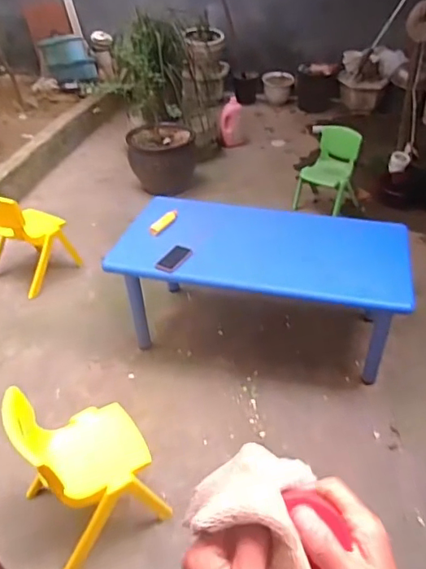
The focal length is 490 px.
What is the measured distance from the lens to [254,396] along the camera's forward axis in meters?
1.89

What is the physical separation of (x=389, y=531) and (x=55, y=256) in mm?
1835

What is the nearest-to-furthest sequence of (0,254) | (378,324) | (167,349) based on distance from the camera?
1. (378,324)
2. (167,349)
3. (0,254)

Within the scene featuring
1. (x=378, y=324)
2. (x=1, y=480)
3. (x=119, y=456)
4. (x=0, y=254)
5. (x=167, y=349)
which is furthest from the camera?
(x=0, y=254)

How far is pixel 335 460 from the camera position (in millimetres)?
1657

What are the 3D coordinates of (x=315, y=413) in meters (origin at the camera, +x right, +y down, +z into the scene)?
(0.389, 0.484, 1.795)

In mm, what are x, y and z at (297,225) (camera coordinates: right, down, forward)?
(355, -245, 1999)

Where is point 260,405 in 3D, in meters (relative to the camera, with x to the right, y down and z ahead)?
(0.187, 0.463, 1.856)

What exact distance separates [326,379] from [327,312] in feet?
1.15

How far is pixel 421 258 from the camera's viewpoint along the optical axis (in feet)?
8.22

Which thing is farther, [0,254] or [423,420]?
[0,254]

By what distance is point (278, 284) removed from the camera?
174.1 cm

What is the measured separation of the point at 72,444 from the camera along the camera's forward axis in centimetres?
141.5

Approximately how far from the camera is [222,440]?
5.752ft

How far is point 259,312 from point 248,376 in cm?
31.0

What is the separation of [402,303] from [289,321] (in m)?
0.69

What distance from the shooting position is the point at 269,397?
6.167 feet

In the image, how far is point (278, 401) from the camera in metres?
1.86

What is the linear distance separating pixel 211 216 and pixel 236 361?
0.63 m

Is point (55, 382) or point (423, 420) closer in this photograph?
point (423, 420)

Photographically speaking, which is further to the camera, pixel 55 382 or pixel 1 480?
pixel 55 382

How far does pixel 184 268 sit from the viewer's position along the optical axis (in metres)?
1.76

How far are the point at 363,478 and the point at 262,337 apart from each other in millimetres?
758
